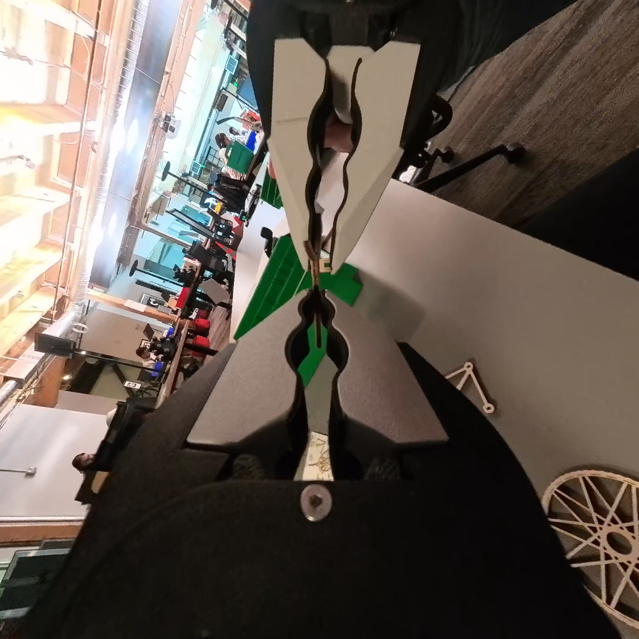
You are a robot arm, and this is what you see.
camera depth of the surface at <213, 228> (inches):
171
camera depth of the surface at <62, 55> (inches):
151
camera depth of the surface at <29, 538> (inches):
130
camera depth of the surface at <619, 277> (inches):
7
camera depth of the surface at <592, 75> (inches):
36
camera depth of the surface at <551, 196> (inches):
35
